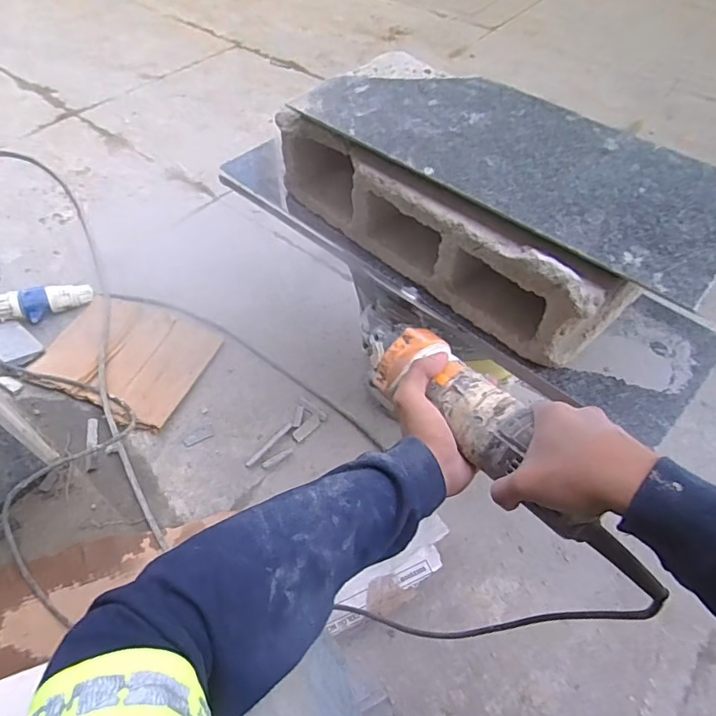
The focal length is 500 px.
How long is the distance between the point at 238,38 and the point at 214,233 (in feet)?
3.402

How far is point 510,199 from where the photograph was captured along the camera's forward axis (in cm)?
44.1

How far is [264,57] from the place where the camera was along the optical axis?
167.5 cm

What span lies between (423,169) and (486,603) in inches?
21.59

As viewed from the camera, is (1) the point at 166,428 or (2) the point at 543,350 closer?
(2) the point at 543,350

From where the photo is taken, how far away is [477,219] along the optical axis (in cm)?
45.1

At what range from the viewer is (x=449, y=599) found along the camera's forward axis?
2.193 feet

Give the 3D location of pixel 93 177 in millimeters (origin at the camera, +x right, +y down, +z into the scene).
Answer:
(-650, -437, 1259)

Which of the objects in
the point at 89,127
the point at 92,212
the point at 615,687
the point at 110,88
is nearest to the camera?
the point at 615,687

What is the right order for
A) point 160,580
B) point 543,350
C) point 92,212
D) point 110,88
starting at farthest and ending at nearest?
point 110,88, point 92,212, point 543,350, point 160,580

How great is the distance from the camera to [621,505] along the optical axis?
0.296 metres

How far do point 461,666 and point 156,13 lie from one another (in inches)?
88.46

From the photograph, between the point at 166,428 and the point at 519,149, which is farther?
the point at 166,428

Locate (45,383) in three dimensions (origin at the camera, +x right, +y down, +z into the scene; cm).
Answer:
(-53.1, 4.6, 83.9)

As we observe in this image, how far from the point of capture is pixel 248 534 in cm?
29.2

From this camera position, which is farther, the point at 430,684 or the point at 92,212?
the point at 92,212

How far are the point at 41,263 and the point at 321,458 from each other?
757mm

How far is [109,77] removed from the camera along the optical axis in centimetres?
160.0

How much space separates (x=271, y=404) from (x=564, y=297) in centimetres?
54.8

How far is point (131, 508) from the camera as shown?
73.4 cm

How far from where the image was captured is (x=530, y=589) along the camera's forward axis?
679mm

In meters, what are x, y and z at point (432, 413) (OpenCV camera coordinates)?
(0.060, 0.047, 0.408)

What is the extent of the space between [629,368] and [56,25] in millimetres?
2173
